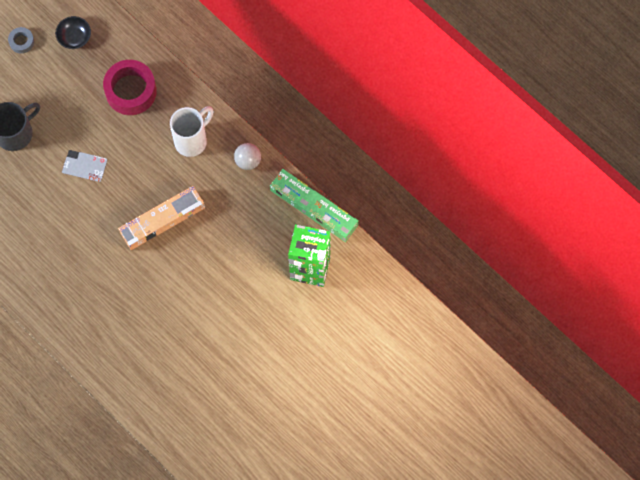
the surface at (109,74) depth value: 3.86 m
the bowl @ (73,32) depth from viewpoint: 3.94 m
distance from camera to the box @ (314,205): 3.79 m
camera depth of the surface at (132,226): 3.78 m
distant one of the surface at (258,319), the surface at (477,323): the surface at (477,323)
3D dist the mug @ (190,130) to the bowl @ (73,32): 0.35 m
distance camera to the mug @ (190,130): 3.87 m
